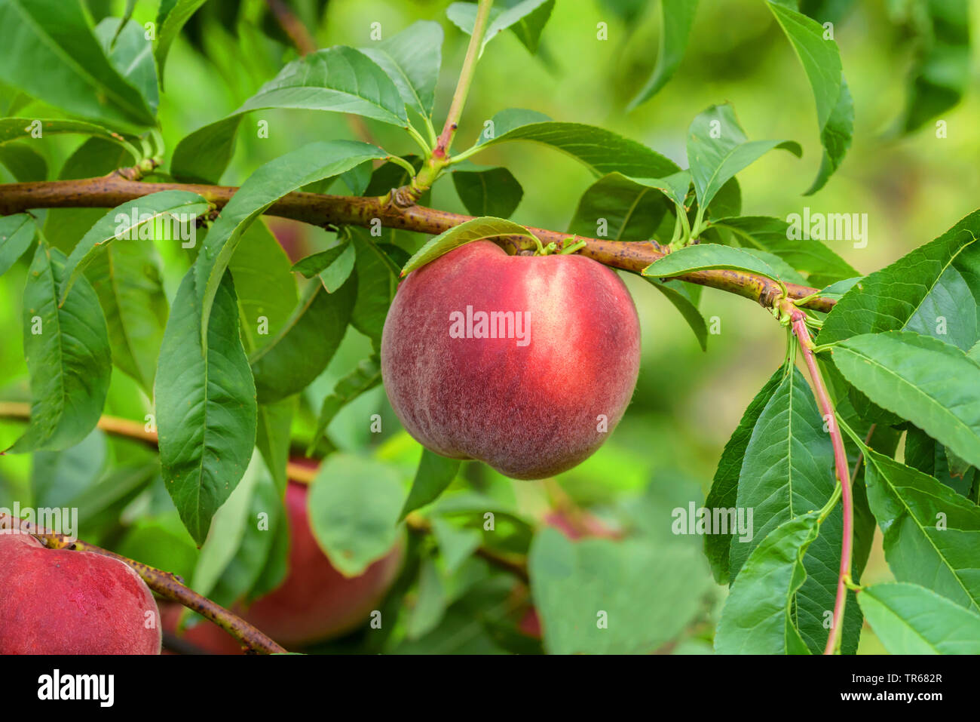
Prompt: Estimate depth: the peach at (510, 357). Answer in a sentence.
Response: I'd say 38.9 cm.

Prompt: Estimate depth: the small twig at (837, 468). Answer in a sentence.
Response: I'd say 36.1 cm.

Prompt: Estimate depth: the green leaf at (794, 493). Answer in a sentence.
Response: I'd say 37.1 cm.

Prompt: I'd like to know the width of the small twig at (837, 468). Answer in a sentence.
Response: I'd put it at 0.4 cm.

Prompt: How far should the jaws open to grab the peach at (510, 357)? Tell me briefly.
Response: Around 7.7 cm across.

